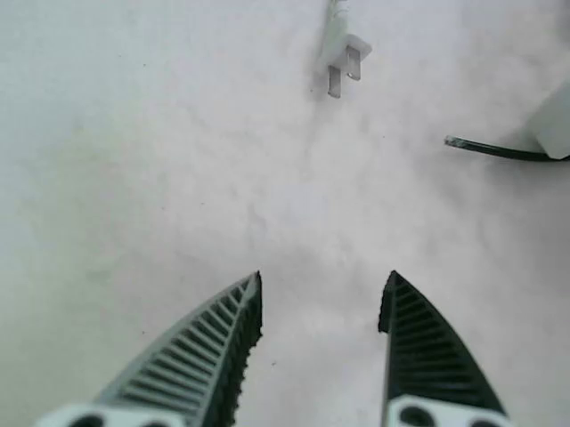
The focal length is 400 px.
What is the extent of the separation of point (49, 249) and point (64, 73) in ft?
0.28

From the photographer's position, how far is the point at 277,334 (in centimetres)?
16.0

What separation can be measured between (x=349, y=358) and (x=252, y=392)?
41 millimetres

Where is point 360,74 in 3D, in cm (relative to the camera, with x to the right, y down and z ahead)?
(3.0, -5.9, 16.5)

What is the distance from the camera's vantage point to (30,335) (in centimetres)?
17.9

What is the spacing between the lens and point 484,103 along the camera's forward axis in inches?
6.16

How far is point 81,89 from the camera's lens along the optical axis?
192 millimetres

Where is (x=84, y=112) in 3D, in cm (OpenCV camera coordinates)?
(-9.6, -5.0, 19.0)

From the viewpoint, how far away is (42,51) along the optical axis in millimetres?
200

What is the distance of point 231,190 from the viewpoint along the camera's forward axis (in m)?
0.17

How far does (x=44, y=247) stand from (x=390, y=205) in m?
0.15

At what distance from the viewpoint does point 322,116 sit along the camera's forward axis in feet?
0.55

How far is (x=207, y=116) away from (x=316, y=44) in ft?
0.18

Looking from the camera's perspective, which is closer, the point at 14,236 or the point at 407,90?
the point at 407,90

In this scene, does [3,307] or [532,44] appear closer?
[532,44]

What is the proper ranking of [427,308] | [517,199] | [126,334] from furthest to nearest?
1. [126,334]
2. [517,199]
3. [427,308]

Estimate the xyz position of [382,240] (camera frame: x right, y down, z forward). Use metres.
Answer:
(0.037, 0.009, 0.157)

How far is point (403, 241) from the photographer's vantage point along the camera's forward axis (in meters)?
0.16

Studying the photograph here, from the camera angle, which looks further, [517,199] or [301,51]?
[301,51]

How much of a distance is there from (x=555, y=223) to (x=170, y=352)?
0.14 meters

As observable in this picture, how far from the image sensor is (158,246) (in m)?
0.17

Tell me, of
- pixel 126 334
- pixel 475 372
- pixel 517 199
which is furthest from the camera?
pixel 126 334

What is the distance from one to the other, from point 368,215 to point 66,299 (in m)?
0.14
